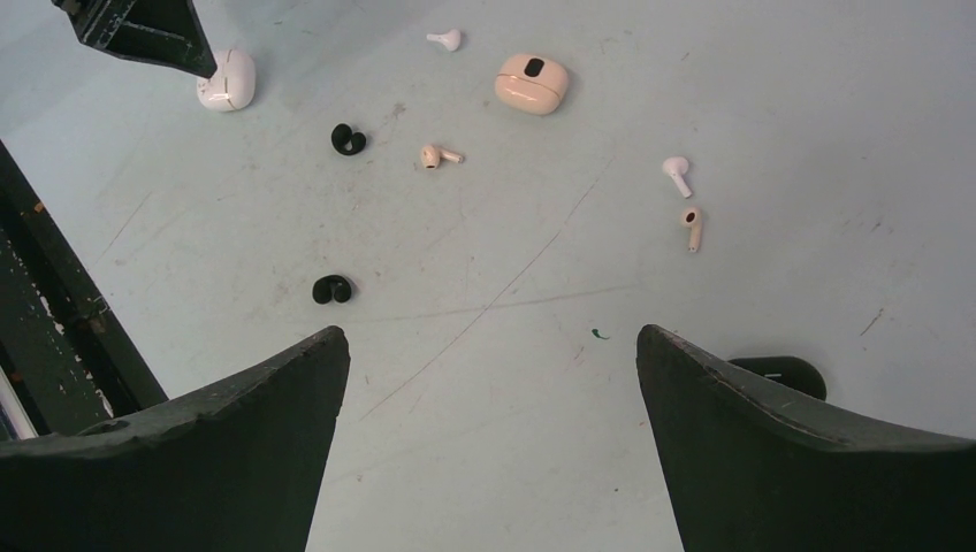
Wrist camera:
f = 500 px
1. Which half of the picture would contain the white earbud @ (676, 166), right or left, after a flip that keeps the top and bottom edges where they are?
left
2. If one arm comes in from the left edge of the photo and another from the right, which arm is farther from the beige earbud @ (693, 213), right or left?
left
